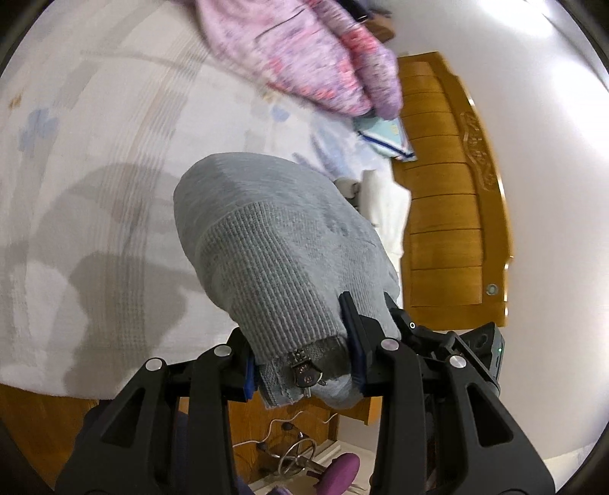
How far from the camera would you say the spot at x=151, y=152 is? roughly 31.8 cm
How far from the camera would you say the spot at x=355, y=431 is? roughly 129.0 cm
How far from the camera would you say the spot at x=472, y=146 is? roughly 91.4 cm
